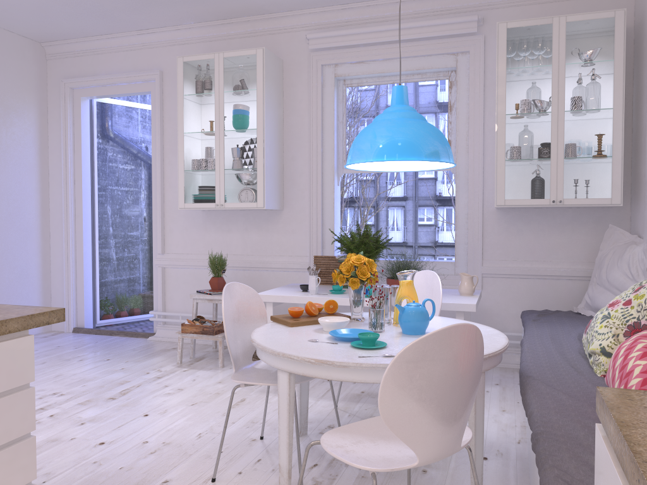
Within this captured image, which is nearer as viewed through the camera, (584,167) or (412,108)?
(412,108)

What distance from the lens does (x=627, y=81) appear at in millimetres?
4072

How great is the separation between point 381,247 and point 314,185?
0.94m

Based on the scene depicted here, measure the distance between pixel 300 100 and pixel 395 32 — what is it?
0.97 metres

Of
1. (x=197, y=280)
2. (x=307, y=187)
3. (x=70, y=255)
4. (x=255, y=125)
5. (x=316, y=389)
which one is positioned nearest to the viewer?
(x=316, y=389)

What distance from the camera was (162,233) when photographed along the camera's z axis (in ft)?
17.5

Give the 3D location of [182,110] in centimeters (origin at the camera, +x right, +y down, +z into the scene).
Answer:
(-120, -113, 479)

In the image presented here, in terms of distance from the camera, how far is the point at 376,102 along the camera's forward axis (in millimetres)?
4809

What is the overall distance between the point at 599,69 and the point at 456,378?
3063 millimetres

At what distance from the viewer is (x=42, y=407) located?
3.41 meters

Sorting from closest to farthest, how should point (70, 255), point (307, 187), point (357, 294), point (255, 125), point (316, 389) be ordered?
1. point (357, 294)
2. point (316, 389)
3. point (255, 125)
4. point (307, 187)
5. point (70, 255)

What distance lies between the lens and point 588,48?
3789 mm

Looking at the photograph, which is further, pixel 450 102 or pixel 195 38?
pixel 195 38

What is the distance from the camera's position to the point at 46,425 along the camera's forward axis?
3102 millimetres

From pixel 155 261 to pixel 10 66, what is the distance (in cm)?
229

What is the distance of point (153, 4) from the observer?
4.65 metres

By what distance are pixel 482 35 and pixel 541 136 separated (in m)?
1.03

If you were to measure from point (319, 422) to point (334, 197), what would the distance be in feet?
7.19

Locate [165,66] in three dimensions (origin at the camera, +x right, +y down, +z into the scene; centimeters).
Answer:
(-149, -166, 528)

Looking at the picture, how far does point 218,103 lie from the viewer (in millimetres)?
4680

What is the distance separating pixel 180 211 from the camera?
5283 mm

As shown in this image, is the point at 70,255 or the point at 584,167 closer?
the point at 584,167

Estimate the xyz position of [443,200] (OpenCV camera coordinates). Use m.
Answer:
(1.67, -0.58, 7.80)
